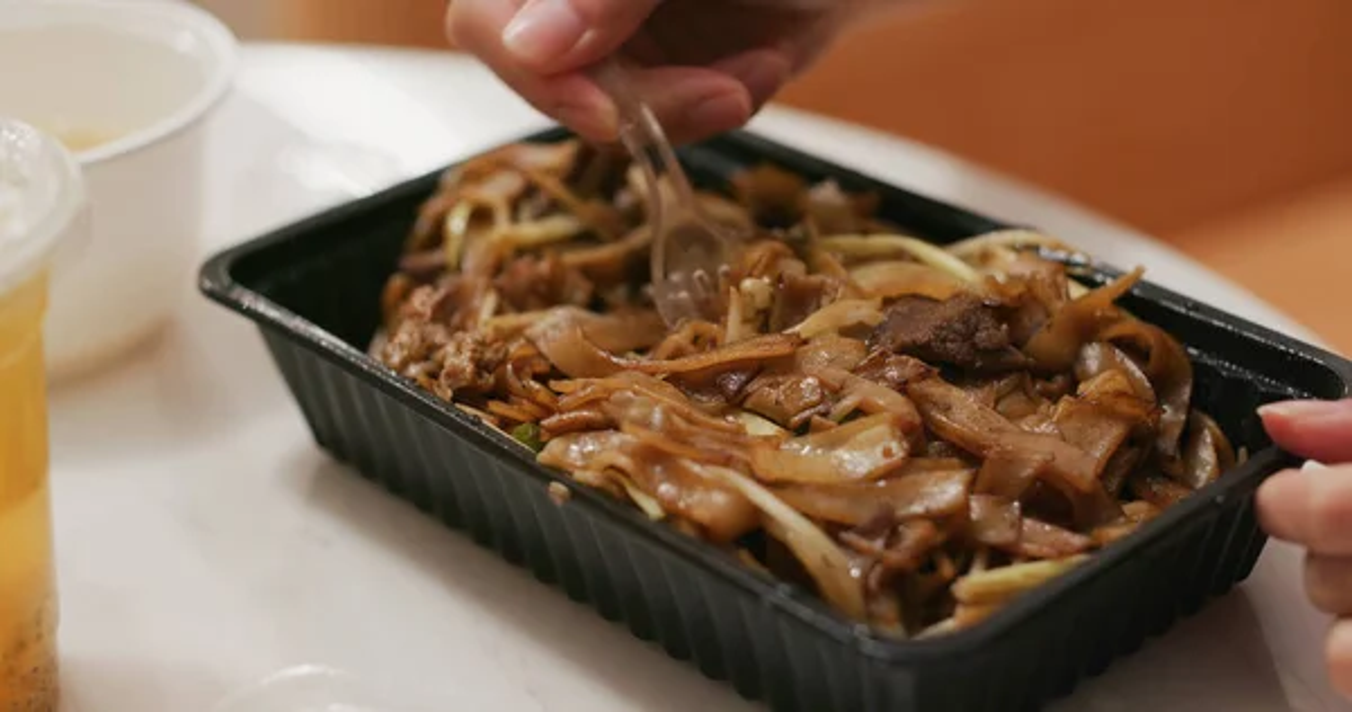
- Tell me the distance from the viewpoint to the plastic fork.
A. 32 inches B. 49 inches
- A.
